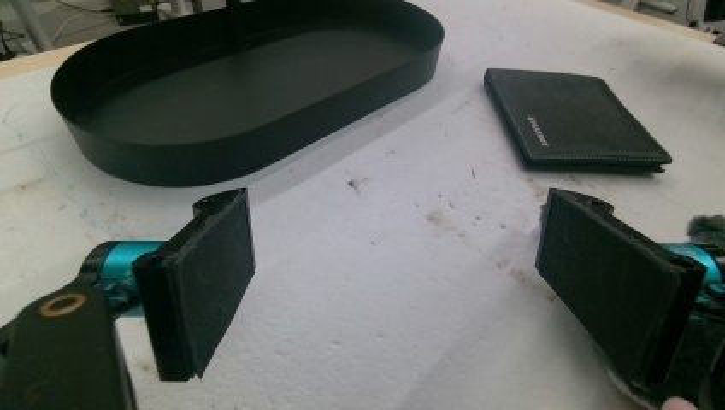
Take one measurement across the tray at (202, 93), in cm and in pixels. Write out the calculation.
Actual size ≈ 28.7 cm
Edge pixels: (72, 134), (443, 31)
Size in pixels = sqrt((443 - 72)^2 + (134 - 31)^2) = 385 px
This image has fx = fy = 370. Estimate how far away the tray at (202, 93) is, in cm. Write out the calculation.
Depth = focal length * actual size / size in pixels = 370 * 28.7 / 385 = 27.6 cm
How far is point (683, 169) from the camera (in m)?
0.265
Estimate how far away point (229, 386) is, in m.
0.135
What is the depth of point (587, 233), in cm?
8.5
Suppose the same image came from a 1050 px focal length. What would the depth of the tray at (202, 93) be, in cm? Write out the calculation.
Depth = focal length * actual size / size in pixels = 1050 * 28.7 / 385 = 78.3 cm
